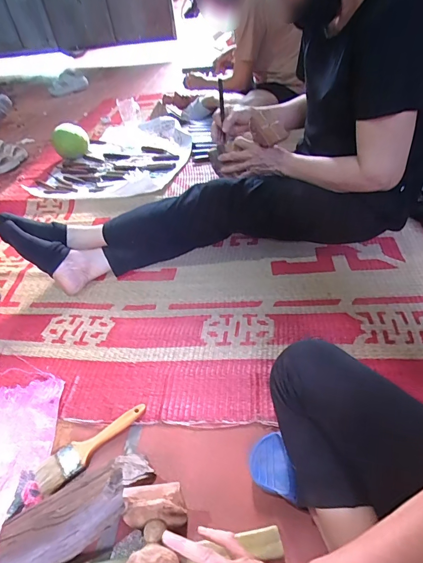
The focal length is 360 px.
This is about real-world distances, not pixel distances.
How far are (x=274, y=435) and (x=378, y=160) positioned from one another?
535mm

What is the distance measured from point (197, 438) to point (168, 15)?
102.24 inches

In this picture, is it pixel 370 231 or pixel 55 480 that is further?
pixel 370 231

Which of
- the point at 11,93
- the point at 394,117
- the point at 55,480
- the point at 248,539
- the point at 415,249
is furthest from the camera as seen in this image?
the point at 11,93

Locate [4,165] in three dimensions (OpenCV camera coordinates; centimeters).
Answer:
(-80.5, -45.0, 138.9)

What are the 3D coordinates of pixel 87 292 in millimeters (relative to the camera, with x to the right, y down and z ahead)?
(-288, 26, 832)

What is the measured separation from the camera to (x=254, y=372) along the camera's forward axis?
633mm

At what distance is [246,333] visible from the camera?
2.295ft

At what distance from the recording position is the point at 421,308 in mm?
714

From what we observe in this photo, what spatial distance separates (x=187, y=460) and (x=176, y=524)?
0.098m

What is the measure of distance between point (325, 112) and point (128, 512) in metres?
0.832

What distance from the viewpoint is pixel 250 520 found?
479 mm

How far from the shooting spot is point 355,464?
0.409m

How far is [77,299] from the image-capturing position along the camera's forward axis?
0.820 meters

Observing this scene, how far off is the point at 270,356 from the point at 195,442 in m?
0.202

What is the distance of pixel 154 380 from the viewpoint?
64.3 centimetres

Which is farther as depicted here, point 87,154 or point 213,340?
point 87,154

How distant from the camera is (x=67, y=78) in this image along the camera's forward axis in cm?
216.8

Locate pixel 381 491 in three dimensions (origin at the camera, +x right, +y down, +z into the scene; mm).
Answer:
(187, 231, 393)

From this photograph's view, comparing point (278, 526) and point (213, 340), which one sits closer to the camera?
point (278, 526)

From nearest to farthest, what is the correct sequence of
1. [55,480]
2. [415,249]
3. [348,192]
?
[55,480], [348,192], [415,249]

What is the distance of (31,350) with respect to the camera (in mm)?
718

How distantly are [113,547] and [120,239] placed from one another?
0.585 m
